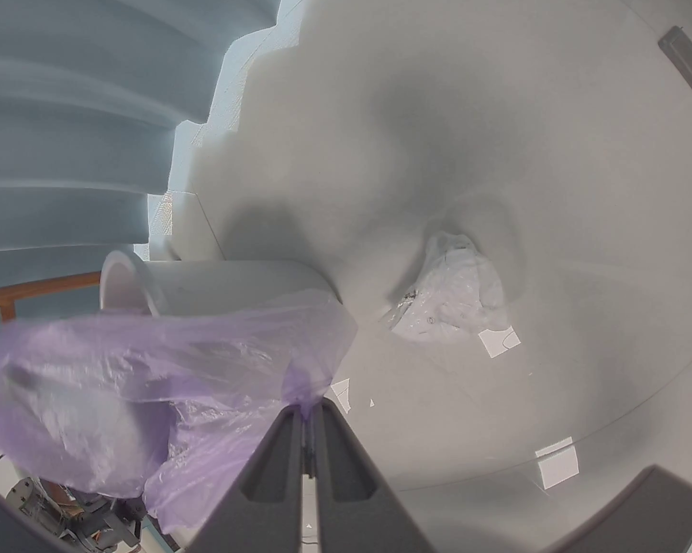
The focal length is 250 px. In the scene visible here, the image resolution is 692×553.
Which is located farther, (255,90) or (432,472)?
(255,90)

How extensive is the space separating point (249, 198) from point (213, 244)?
131 mm

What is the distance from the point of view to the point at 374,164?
292mm

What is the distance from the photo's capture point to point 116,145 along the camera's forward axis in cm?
30.8

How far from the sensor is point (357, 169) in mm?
302

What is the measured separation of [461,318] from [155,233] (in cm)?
71.8

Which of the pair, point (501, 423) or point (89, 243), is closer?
point (501, 423)

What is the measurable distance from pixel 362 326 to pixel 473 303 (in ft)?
0.500

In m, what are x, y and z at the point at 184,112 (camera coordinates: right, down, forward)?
(-0.274, -0.294, 0.328)

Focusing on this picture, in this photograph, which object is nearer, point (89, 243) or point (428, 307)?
point (428, 307)

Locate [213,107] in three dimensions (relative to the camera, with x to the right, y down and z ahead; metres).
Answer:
(-0.256, -0.345, 0.395)

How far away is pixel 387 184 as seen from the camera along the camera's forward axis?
0.289m

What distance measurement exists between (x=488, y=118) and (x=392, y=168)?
0.408ft

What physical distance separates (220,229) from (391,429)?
436mm

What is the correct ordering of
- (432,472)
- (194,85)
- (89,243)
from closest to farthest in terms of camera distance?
1. (432,472)
2. (194,85)
3. (89,243)

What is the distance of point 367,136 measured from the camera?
0.951 feet

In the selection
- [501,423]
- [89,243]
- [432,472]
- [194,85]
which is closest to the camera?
[501,423]

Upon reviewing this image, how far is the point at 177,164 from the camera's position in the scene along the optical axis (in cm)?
46.2

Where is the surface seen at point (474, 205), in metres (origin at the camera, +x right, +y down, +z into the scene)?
(0.139, -0.075, 0.250)

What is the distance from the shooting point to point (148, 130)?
353mm

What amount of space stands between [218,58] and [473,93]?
0.443 meters

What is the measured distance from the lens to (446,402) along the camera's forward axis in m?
0.260

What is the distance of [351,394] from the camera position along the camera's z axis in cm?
32.2
